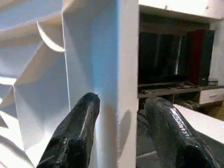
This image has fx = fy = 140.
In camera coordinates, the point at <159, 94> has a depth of 1.606 m.
